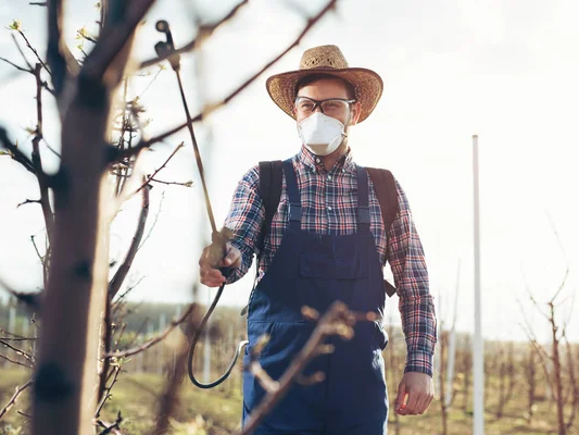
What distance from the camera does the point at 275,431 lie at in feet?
6.76

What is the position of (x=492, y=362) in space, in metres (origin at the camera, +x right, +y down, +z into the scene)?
(5.85, 4.18, 17.54)

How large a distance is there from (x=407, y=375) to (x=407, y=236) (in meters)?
0.54

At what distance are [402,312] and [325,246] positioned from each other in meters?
0.48

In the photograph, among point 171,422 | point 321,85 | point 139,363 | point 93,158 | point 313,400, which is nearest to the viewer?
point 171,422

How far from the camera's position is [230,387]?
1496 centimetres

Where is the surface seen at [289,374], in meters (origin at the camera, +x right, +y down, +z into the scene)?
(0.00, 0.14, 0.55)

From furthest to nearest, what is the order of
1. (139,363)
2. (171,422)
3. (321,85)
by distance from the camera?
(139,363) → (321,85) → (171,422)

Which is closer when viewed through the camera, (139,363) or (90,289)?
(90,289)

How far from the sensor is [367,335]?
2163mm

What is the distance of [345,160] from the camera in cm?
255

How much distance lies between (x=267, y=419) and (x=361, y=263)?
64 cm

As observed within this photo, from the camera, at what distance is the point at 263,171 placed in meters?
2.37

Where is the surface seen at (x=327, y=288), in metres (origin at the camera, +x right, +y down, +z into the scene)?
(0.14, 0.25, 2.17)

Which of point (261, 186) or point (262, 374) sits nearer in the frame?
point (262, 374)

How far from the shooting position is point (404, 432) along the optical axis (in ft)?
32.5

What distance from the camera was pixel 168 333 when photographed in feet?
2.70

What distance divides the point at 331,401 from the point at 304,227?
0.64m

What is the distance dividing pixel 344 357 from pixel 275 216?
584 millimetres

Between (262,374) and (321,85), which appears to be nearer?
(262,374)

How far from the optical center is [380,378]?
2186 millimetres

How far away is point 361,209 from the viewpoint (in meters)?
2.39

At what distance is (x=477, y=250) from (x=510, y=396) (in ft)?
28.7
